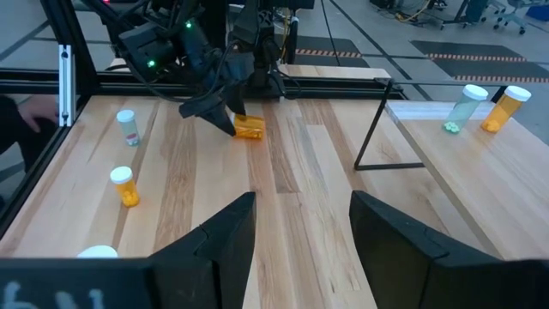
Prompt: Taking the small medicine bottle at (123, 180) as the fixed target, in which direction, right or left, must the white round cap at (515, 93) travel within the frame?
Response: left

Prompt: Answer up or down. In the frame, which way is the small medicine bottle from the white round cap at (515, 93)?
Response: down

